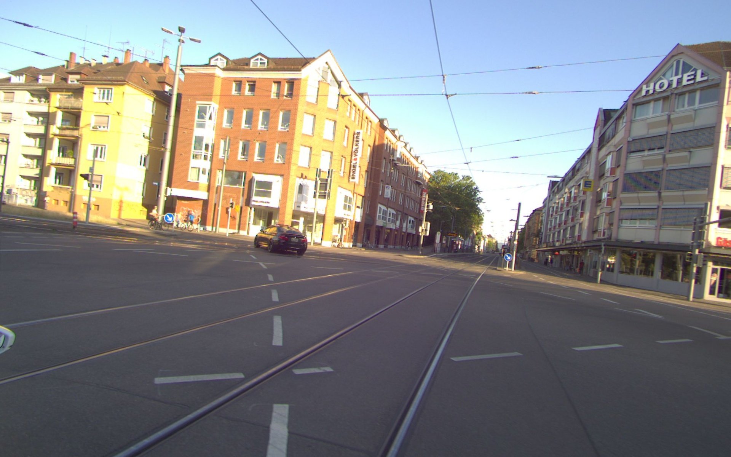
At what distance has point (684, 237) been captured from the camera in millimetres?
29288

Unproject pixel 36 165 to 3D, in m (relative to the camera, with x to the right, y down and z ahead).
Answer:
(-44.73, -9.58, 50.83)

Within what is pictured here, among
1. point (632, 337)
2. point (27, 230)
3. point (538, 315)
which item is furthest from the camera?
point (27, 230)

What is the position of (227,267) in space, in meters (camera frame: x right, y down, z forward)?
(-4.18, 0.83, 11.25)

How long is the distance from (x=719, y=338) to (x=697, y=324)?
2.78m

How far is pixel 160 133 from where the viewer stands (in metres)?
47.7

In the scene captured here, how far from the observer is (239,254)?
1603cm

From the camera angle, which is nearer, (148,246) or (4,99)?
(148,246)

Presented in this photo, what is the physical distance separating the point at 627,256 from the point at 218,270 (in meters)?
46.1

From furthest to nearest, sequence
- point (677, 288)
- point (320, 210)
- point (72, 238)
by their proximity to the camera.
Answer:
point (320, 210)
point (677, 288)
point (72, 238)

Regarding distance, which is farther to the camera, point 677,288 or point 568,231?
point 568,231

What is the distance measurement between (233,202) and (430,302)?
1202 inches

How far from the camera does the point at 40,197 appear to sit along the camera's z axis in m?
48.8

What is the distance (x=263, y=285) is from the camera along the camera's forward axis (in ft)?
30.4

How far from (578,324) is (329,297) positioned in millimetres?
5909

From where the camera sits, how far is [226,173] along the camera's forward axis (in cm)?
4227

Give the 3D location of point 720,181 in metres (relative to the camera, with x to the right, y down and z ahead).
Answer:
(26.24, -4.07, 27.94)

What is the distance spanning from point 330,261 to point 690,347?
13.9 m

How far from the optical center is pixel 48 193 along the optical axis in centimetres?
4504

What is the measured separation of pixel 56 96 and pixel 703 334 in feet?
215

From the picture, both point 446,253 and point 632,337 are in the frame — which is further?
point 446,253

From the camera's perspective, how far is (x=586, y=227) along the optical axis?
45.3 meters

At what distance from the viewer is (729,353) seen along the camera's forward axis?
7.63 metres
